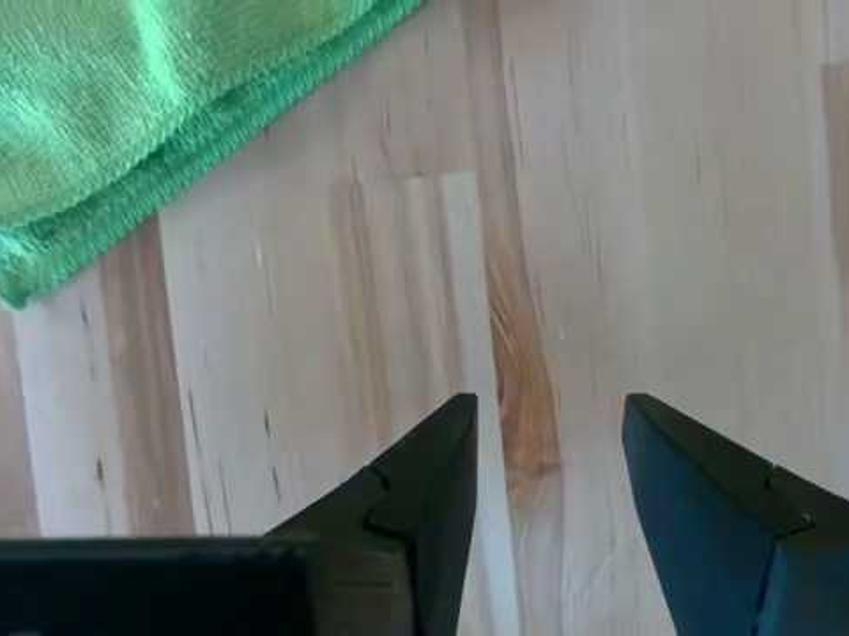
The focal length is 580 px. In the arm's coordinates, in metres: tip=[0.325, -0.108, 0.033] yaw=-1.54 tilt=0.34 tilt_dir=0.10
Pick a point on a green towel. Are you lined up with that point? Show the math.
Green towel: pixel (105, 94)
Going straight down, the gripper lands at: (551, 395)
Offset right in the image ≈ -0.110 m
Offset up in the image ≈ 0.075 m
Image right, in the arm's axes = (cos(yaw), sin(yaw)) = (cos(-1.54), sin(-1.54)) = (0.031, -1.000)
Image up, in the arm's axes = (-sin(yaw), cos(yaw)) = (1.000, 0.031)
Move = offset right × image right + offset up × image up = -0.110 × (0.031, -1.000) + 0.075 × (1.000, 0.031) = (0.072, 0.112) m
Target = tip + move = (0.325, -0.108) + (0.072, 0.112) = (0.397, 0.004) m
Length of the move = √(0.072² + 0.112²) = 0.133 m
Lined up (within 0.02 m)? 0.133 ≥ 0.02, so no
